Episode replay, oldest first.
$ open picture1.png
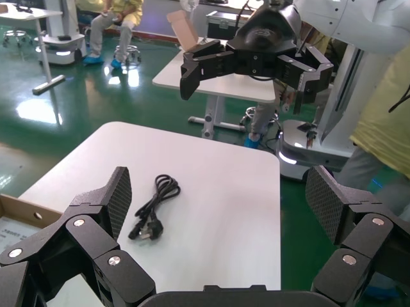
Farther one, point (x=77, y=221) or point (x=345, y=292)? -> point (x=77, y=221)
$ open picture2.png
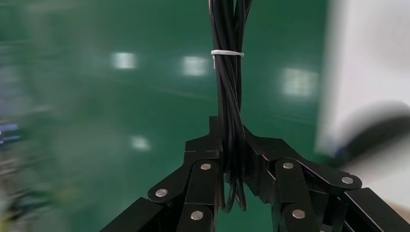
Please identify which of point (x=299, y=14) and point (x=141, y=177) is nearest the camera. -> point (x=299, y=14)
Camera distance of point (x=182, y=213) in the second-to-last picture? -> 625 mm
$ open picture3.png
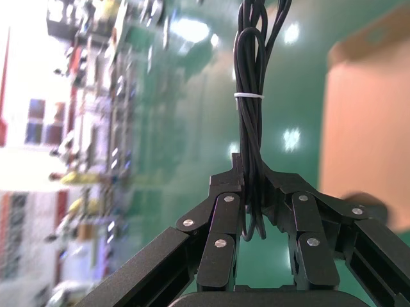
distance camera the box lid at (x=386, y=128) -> 354 mm
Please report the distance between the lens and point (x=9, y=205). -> 3666 mm
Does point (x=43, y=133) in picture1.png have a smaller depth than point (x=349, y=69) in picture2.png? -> no
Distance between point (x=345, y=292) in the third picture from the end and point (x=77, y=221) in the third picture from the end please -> 91 mm
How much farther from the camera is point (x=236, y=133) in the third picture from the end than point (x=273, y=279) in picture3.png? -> 1919 mm
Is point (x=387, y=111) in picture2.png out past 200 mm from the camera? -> yes
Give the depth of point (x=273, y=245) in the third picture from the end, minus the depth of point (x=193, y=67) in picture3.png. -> -624 mm
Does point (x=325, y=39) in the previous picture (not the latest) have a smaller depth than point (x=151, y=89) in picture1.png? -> yes
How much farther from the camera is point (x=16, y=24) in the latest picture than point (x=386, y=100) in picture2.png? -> 3274 mm
